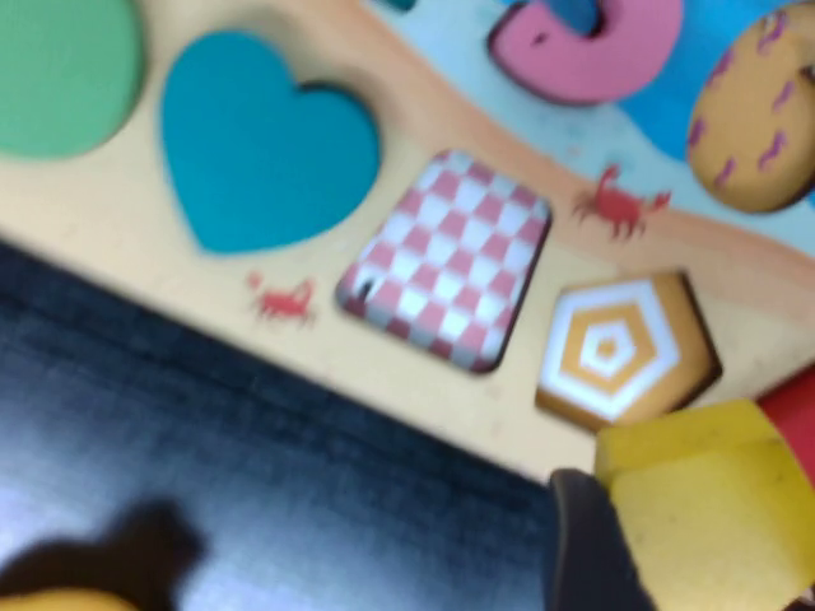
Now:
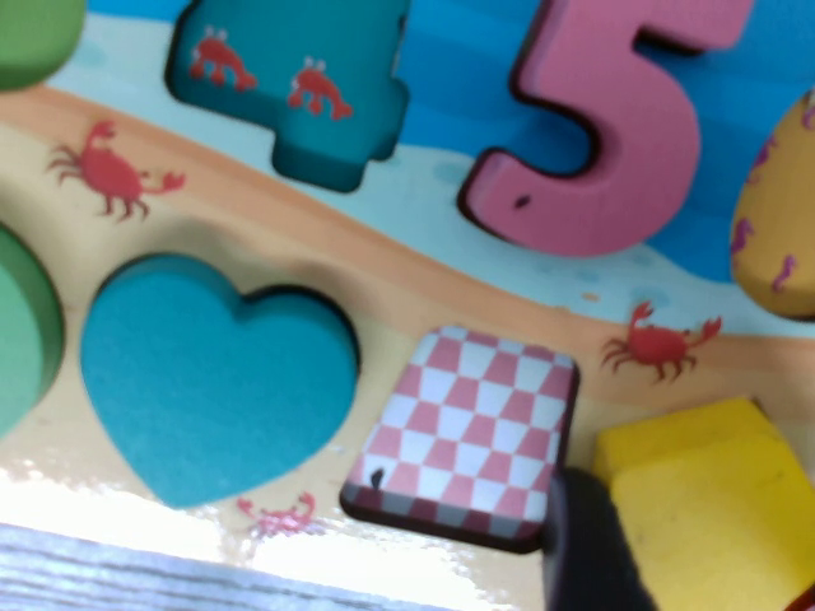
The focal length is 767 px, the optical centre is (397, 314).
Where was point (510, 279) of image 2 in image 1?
[513, 120]
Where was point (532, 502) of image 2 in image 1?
[490, 339]
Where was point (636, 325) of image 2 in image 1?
[604, 184]
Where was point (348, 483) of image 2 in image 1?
[340, 287]
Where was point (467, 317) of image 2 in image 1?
[474, 146]
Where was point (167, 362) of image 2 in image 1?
[227, 114]
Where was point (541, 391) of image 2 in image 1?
[518, 234]
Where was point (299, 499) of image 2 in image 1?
[302, 283]
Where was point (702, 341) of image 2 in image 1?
[653, 210]
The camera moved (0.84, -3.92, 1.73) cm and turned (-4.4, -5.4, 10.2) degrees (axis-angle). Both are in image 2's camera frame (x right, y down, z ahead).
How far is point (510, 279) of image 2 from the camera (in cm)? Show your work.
Same point in image 1: (513, 120)
Lens distortion: small
Corrected for the turn = (513, 120) rotated by (4.4, 5.4, -10.2) degrees = (548, 27)
Disparity in y = 27 - 279 = -252 px
Pixels from centre = 27 - 314 = -287 px
Depth = (focal length * move down - pixels from centre * move ahead) / disparity = (767 * (-3.92) - (-287) * 1.73) / (-252) = (-3006.64 - (-496.51)) / (-252) = -2510.13 / (-252) = 10.0 cm
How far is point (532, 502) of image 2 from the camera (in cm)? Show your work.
Same point in image 1: (490, 339)
Lens distortion: small
Corrected for the turn = (490, 339) rotated by (4.4, 5.4, -10.2) degrees = (562, 257)
Disparity in y = 257 - 502 = -245 px
Pixels from centre = 257 - 314 = -57 px
Depth = (focal length * move down - pixels from centre * move ahead) / disparity = (767 * (-3.92) - (-57) * 1.73) / (-245) = (-3006.64 - (-98.61)) / (-245) = -2908.03 / (-245) = 11.9 cm
